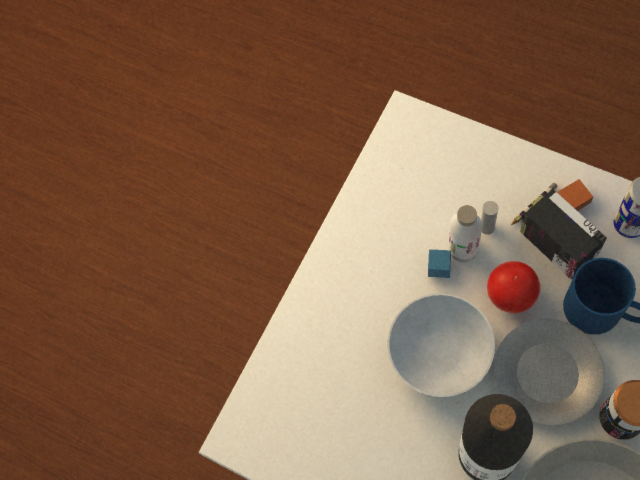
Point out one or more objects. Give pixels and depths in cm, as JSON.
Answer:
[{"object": "bowl", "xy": [441, 345], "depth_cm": 145.4}, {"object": "box", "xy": [562, 233], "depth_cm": 142.1}]

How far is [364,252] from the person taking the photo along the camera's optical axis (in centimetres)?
153.2

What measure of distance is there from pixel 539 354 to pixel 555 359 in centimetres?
2.5

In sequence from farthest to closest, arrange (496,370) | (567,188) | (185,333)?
1. (185,333)
2. (567,188)
3. (496,370)

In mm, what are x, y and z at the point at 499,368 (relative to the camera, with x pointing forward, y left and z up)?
(1418, -281, -201)

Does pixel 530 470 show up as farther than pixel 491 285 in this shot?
No

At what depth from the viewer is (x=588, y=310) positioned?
1.35 m

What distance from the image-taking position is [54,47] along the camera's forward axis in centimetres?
272.8

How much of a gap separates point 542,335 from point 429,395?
214 millimetres

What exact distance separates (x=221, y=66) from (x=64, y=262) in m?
0.72

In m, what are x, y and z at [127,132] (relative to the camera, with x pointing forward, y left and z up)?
(2.591, 0.550, 0.307)

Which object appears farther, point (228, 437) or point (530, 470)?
point (228, 437)

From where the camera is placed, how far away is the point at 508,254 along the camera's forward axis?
1.50m

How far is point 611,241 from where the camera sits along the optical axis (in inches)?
58.71

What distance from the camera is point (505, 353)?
1427 millimetres

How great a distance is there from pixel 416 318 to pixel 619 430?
0.35m

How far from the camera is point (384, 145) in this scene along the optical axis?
1602 millimetres

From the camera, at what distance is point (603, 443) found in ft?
4.38
